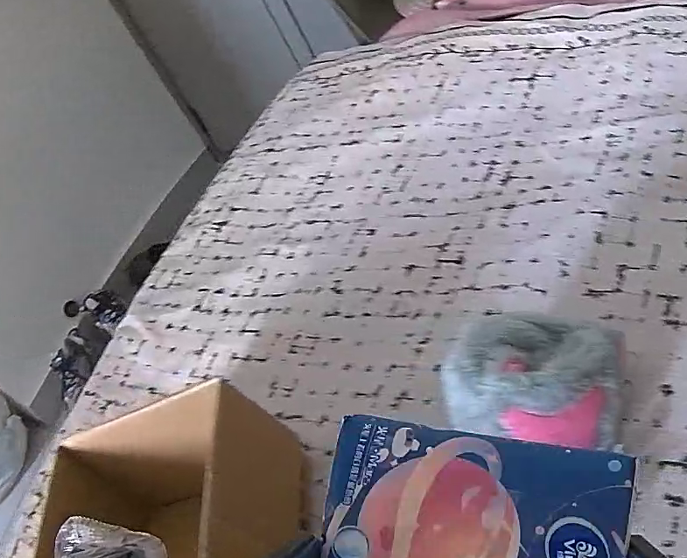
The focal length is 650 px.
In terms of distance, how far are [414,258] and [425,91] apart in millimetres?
251

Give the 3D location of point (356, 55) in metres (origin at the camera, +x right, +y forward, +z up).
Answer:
(0.008, 0.808, 0.288)

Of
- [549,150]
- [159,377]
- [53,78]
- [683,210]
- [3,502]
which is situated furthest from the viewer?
[53,78]

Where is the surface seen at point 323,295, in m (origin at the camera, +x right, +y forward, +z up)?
(-0.015, 0.500, -0.012)

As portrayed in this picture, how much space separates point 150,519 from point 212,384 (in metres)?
0.15

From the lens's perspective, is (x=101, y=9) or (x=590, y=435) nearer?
(x=590, y=435)

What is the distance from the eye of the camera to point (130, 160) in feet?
5.50

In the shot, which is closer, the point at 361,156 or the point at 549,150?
the point at 549,150

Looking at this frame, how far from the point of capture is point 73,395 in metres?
1.31

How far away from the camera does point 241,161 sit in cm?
72.5

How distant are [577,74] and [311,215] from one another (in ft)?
0.91

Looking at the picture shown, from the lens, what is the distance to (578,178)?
1.474 ft

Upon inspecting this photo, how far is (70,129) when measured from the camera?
1523 millimetres

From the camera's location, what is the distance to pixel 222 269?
602mm

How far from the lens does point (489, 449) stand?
0.12 metres

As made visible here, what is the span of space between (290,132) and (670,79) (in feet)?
1.32

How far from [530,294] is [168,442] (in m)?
0.24

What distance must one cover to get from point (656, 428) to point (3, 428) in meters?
1.44

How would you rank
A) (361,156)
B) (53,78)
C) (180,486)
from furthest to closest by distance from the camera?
(53,78)
(361,156)
(180,486)

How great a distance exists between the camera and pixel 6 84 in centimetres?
136.1

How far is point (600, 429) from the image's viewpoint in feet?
0.91

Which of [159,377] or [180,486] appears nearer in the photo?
[180,486]

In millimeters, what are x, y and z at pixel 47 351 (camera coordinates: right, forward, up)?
(-724, 1467, -145)
